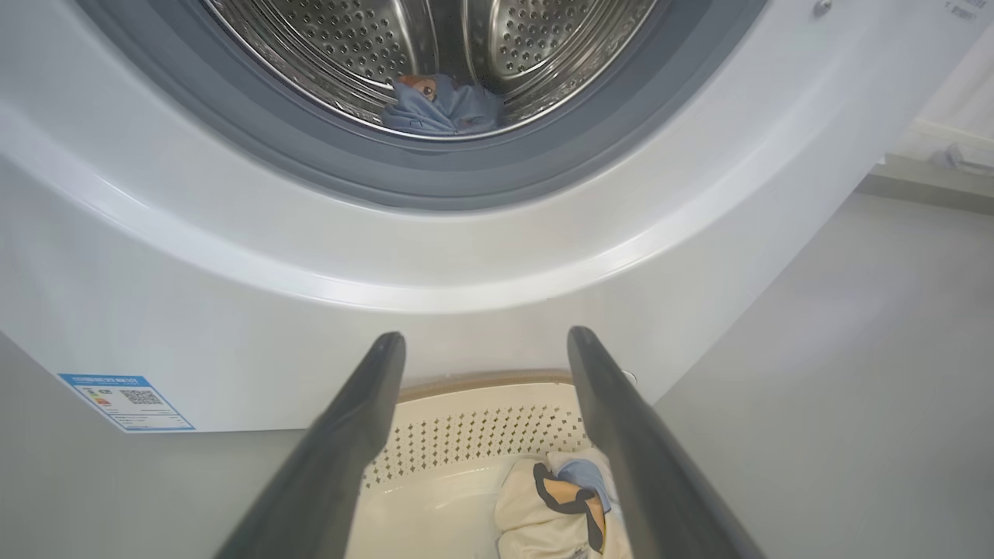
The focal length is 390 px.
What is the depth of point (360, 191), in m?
0.227
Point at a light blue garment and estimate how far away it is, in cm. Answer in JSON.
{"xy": [578, 472], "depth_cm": 32.7}
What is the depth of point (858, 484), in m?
0.468
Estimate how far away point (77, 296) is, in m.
0.229
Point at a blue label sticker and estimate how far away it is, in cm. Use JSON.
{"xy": [133, 404], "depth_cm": 33.0}
